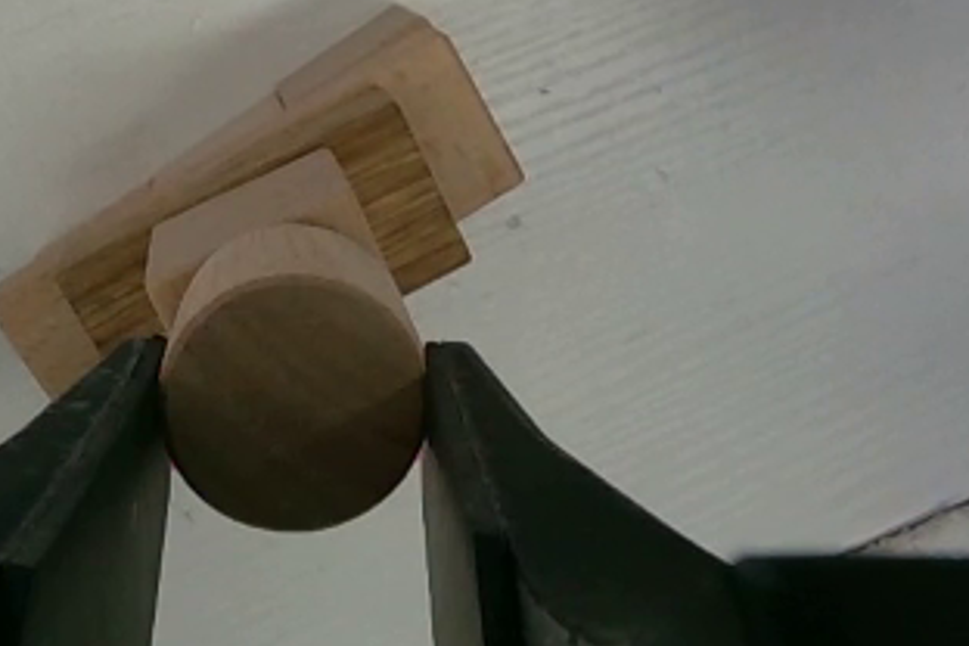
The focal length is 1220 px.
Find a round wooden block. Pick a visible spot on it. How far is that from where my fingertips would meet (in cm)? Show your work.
Where the fingertips would meet: at (285, 427), depth ≈ 14.8 cm
Round wooden block: at (293, 349), depth ≈ 13.1 cm
Forward = object depth − fingertip depth = 13.1 − 14.8 = -1.7 cm
Right of the fingertips ≈ 0.2 cm
Down from the fingertips ≈ -1.1 cm
Total distance = √(forward² + right² + down²) = √((-1.7)² + 0.2² + (-1.1)²) = 2.0 cm
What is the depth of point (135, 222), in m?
0.19
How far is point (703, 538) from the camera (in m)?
0.28
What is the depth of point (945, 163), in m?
0.26
